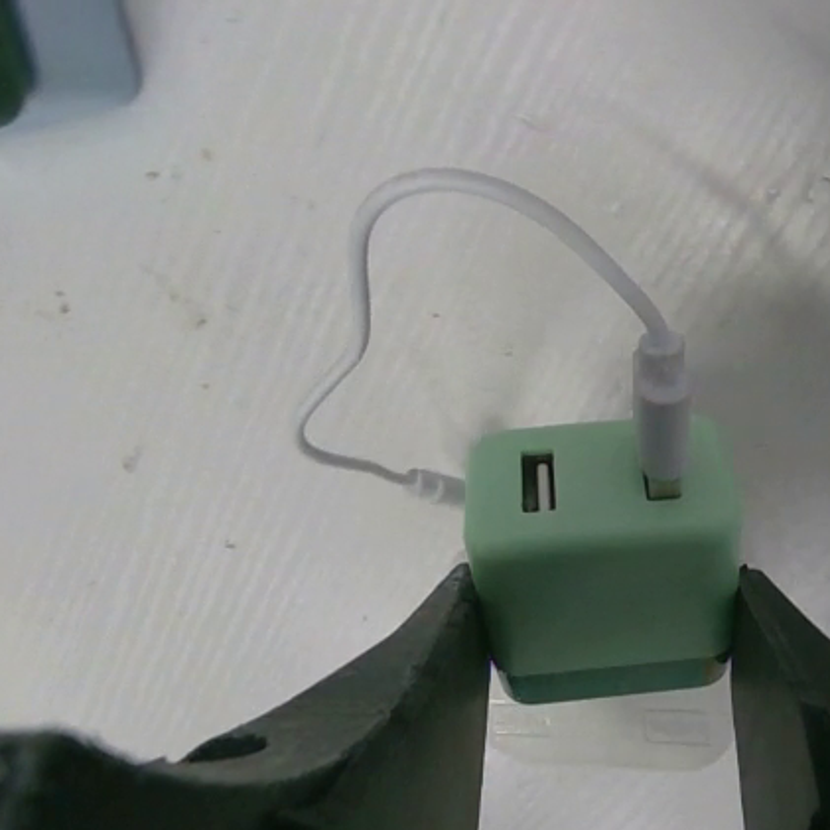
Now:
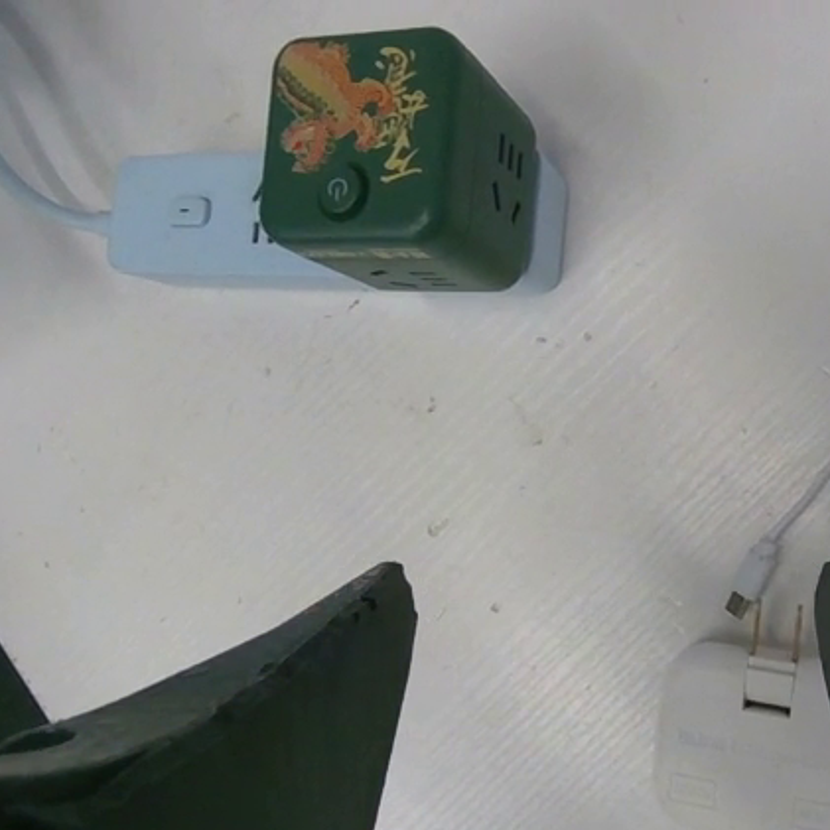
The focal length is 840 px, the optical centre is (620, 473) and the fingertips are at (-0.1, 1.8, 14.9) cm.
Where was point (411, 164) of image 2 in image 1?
out of view
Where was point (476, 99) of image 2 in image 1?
out of view
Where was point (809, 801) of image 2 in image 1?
[663, 711]
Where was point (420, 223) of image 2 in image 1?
out of view
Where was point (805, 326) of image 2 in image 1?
[480, 53]
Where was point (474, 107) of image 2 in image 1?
out of view
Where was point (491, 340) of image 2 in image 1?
[93, 191]
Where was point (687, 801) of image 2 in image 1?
[517, 732]
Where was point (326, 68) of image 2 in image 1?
out of view
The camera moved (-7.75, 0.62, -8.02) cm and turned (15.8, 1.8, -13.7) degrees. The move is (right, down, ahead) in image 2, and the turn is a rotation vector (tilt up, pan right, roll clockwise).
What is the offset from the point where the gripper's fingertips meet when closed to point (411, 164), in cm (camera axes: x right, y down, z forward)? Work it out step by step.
In image 1: out of view, so can't triangulate
Depth ≈ 21.2 cm
Right of the camera = (x - centre x) × depth / focal length = (411 - 620) × 21.2 / 840 = -5.3 cm
Down from the camera = (y - centre y) × depth / focal length = (164 - 473) × 21.2 / 840 = -7.8 cm
From the fingertips = (right, down, depth) - fingertips = (-5.3, -7.8, 21.2) - (-0.1, 1.8, 14.9) = (-5.2, -9.6, 6.3) cm
Between the fingers? no
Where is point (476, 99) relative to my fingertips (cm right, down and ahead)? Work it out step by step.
In image 1: out of view, so can't triangulate
Depth ≈ 22.2 cm
Right of the camera = (x - centre x) × depth / focal length = (476 - 620) × 22.2 / 840 = -3.8 cm
Down from the camera = (y - centre y) × depth / focal length = (99 - 473) × 22.2 / 840 = -9.9 cm
From the fingertips = (right, down, depth) - fingertips = (-3.8, -9.9, 22.2) - (-0.1, 1.8, 14.9) = (-3.7, -11.7, 7.3) cm
Between the fingers? no
